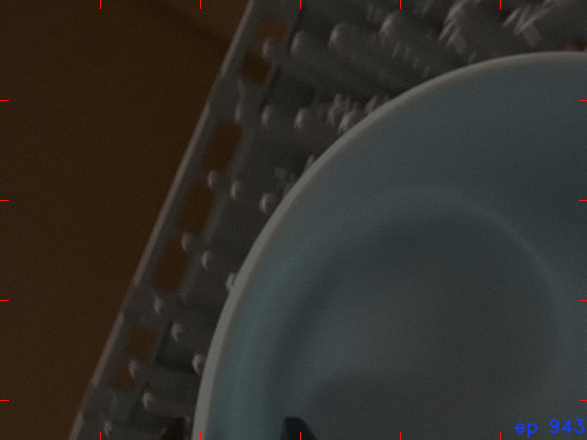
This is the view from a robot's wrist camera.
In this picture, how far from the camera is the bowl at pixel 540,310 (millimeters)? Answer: Roughly 150 millimetres.
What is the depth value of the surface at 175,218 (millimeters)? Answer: Roughly 496 millimetres.
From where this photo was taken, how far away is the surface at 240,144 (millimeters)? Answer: Roughly 504 millimetres.
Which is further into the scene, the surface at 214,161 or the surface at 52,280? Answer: The surface at 52,280.
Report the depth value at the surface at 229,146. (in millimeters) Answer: Roughly 506 millimetres.
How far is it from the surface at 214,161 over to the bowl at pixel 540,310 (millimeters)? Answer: Roughly 383 millimetres.
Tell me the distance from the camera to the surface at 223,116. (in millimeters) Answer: Roughly 496 millimetres.
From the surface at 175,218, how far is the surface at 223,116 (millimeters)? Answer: Roughly 93 millimetres.
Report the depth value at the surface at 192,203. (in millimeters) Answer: Roughly 503 millimetres.
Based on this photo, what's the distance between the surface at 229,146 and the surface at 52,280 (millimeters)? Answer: Roughly 276 millimetres.
